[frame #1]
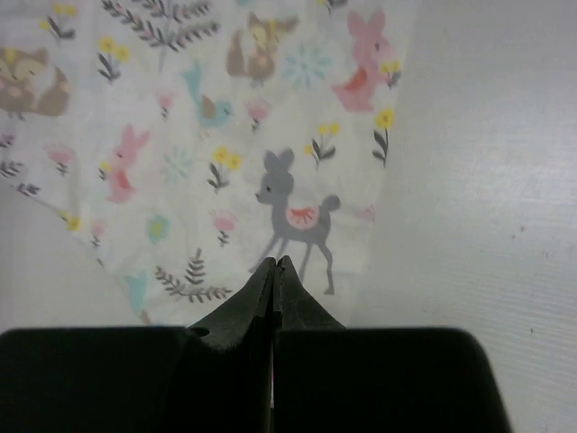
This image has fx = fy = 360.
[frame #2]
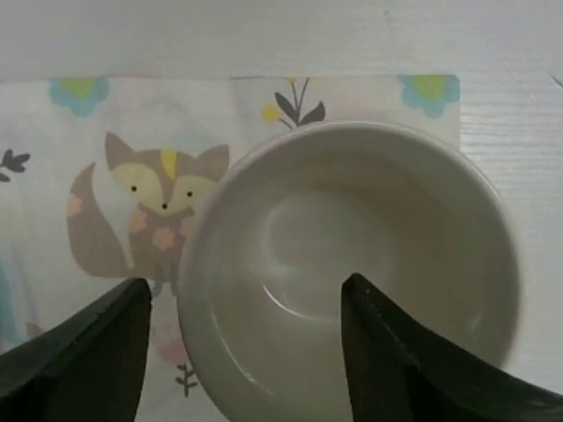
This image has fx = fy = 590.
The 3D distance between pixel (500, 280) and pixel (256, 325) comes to 6.5 cm.
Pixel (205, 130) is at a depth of 23.4 cm.
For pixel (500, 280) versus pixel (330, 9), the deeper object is pixel (330, 9).
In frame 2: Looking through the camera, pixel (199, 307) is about 13.5 cm away.
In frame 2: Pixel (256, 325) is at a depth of 16.4 cm.
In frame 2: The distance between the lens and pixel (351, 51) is 23.6 cm.
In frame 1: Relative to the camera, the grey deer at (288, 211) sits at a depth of 26.8 cm.
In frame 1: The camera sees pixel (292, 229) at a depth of 26.6 cm.
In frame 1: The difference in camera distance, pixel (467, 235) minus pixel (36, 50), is -22.8 cm.
